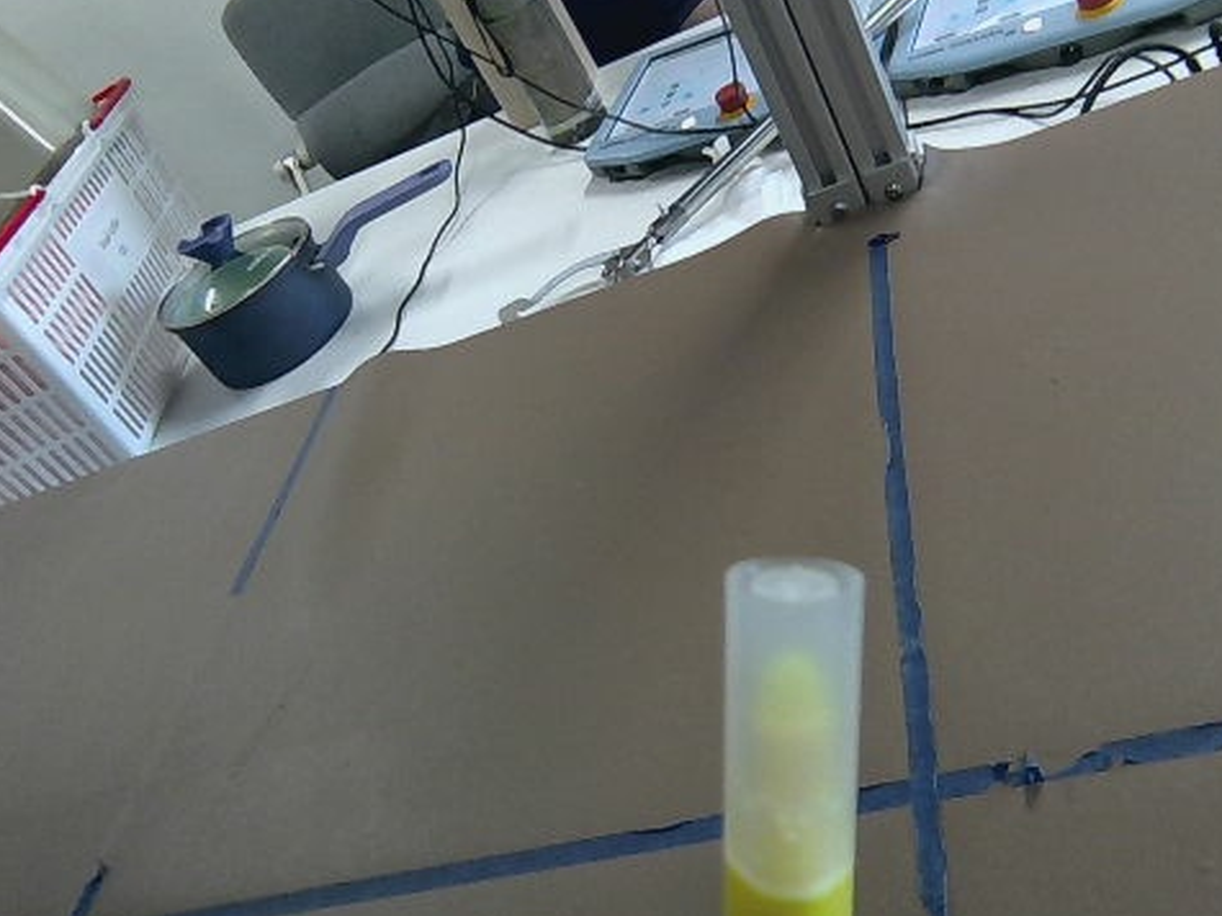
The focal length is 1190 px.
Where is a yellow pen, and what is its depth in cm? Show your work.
Position in the image: (791, 608)
Edge pixels: (726, 795), (855, 797)
Size in pixels = sqrt((855 - 726)^2 + (797 - 795)^2) = 129 px
Actual size ≈ 1.4 cm
Distance = focal length * actual size / size in pixels = 1190 * 1.4 / 129 = 12.9 cm
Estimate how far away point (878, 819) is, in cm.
40.1
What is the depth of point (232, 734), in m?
0.599
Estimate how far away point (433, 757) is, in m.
0.522
